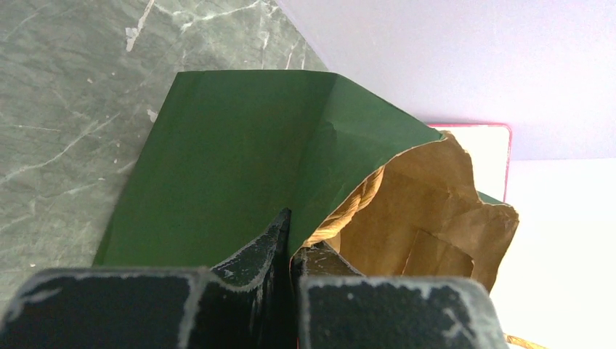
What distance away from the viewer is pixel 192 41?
1.212ft

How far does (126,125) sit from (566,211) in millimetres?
966

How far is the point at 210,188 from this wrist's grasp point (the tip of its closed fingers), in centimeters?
8.6

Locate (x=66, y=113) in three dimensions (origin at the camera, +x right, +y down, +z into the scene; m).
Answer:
(-0.205, -0.054, 0.264)

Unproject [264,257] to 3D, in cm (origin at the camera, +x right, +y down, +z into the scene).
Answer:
(-1.2, 2.2, 8.8)

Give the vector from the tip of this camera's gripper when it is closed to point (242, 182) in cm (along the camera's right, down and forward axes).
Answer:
(-3.4, -1.4, 4.5)

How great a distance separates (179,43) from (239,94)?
183mm

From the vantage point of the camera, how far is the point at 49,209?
0.834 feet

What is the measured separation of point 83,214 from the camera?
27.4cm

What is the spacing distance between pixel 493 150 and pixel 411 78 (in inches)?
12.20

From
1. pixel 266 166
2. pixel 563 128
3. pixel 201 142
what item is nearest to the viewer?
pixel 266 166

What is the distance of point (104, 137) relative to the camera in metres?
0.29

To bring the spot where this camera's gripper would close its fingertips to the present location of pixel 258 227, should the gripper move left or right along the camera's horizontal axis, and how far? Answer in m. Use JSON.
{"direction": "left", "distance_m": 0.020}

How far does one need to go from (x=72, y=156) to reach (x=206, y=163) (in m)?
0.14

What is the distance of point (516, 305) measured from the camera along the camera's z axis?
77.4 cm

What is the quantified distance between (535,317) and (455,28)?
704 millimetres

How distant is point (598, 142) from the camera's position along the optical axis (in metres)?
0.72

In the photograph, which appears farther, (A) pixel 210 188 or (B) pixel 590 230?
(B) pixel 590 230

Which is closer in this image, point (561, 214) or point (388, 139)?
point (388, 139)

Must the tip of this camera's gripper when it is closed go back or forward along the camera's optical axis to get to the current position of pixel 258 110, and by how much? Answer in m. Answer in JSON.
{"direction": "forward", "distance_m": 0.059}

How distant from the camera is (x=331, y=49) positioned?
1.939 feet

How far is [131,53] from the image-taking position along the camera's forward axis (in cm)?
31.0

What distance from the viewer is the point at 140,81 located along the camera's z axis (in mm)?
318

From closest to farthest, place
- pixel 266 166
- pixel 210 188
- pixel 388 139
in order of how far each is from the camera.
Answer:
pixel 388 139, pixel 266 166, pixel 210 188

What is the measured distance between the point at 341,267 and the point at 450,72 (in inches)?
24.07

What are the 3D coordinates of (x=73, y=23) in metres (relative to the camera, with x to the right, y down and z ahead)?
(-0.203, -0.132, 0.268)

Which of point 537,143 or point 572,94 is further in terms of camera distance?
point 537,143
